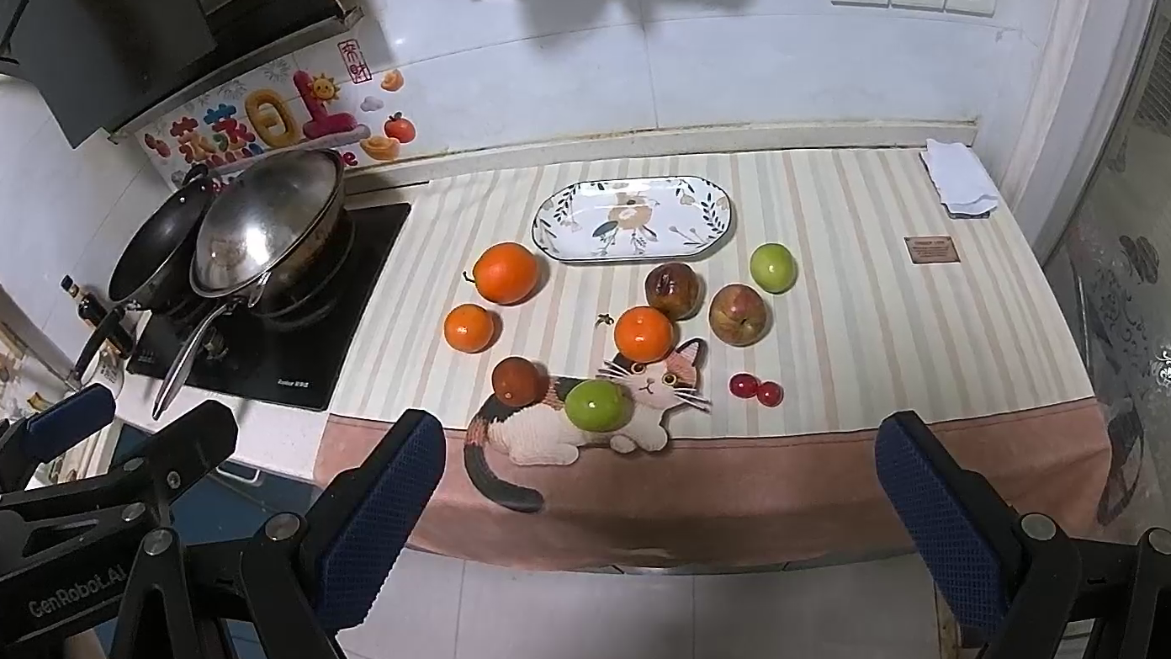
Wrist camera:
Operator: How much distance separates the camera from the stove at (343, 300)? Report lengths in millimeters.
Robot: About 699 mm from the camera.
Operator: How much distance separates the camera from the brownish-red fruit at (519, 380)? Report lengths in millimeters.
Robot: About 542 mm from the camera.
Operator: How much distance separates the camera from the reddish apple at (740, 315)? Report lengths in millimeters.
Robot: About 555 mm from the camera.
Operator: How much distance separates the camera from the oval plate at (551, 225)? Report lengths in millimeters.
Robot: About 734 mm from the camera.
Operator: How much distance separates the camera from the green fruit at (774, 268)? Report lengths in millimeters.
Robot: About 608 mm from the camera.
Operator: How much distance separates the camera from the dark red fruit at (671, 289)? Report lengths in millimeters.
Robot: About 588 mm from the camera.
